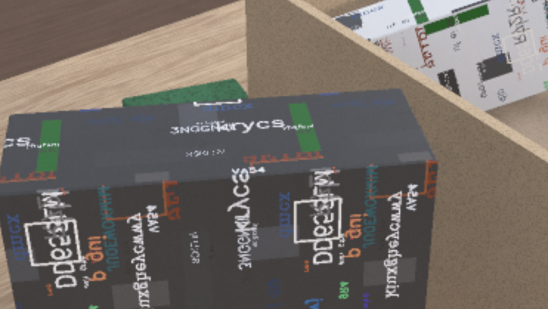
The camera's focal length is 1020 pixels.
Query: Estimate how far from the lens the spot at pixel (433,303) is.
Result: 617 millimetres
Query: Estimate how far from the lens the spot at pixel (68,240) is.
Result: 385 millimetres
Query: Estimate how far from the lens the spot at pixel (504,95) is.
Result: 685 millimetres
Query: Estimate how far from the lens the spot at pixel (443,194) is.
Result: 576 millimetres
